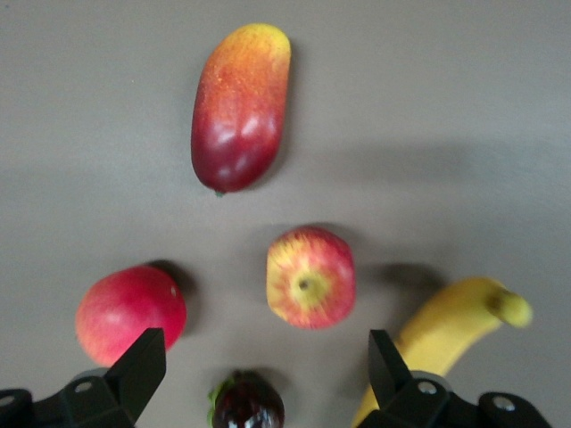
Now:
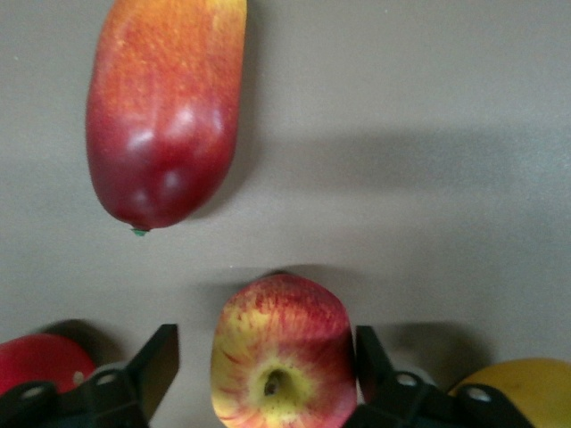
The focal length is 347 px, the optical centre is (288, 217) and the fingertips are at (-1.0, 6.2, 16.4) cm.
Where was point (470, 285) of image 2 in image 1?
[434, 240]
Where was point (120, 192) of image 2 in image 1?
[213, 168]
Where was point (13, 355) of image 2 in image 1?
[129, 276]
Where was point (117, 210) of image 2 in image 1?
[208, 180]
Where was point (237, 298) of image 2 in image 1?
[280, 237]
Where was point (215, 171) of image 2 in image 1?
[270, 156]
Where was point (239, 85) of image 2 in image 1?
[285, 103]
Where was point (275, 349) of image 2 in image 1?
[307, 262]
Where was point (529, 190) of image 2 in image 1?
[477, 181]
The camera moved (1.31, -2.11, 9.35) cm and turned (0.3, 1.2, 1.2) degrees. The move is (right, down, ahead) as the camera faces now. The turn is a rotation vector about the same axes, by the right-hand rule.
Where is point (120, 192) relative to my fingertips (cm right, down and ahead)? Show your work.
Same point in image 1: (213, 168)
Lens distortion: small
Corrected for the turn = (213, 168) rotated by (-0.3, -1.2, -1.2) degrees = (204, 171)
Disparity in x = 204 - 120 = 84 px
Pixels from centre = 204 - 288 = -84 px
Depth = (focal length × move right - pixels from centre × move ahead) / disparity = (347 × 1.31 - (-84) × 9.35) / 84 = (454.57 - (-785.4)) / 84 = 1239.97 / 84 = 14.8 cm
Right of the camera = (x - centre x) × depth / focal length = (120 - 288) × 14.8 / 347 = -7.2 cm
Down from the camera = (y - centre y) × depth / focal length = (192 - 217) × 14.8 / 347 = -1.1 cm
Offset = (right, down, depth) - fingertips = (-7.2, -1.1, 14.8) - (-1.0, 6.2, 16.4) = (-6.2, -7.3, -1.6) cm
Between the fingers? no
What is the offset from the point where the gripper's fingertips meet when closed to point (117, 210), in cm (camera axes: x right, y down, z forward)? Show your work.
Same point in image 1: (208, 180)
Lens distortion: small
Corrected for the turn = (208, 180) rotated by (-0.3, -1.2, -1.2) degrees = (200, 183)
Disparity in x = 200 - 117 = 83 px
Pixels from centre = 200 - 288 = -88 px
Depth = (focal length × move right - pixels from centre × move ahead) / disparity = (347 × 1.31 - (-88) × 9.35) / 83 = (454.57 - (-822.8)) / 83 = 1277.37 / 83 = 15.4 cm
Right of the camera = (x - centre x) × depth / focal length = (117 - 288) × 15.4 / 347 = -7.6 cm
Down from the camera = (y - centre y) × depth / focal length = (210 - 217) × 15.4 / 347 = -0.3 cm
Offset = (right, down, depth) - fingertips = (-7.6, -0.3, 15.4) - (-1.0, 6.2, 16.4) = (-6.6, -6.5, -1.0) cm
Between the fingers? no
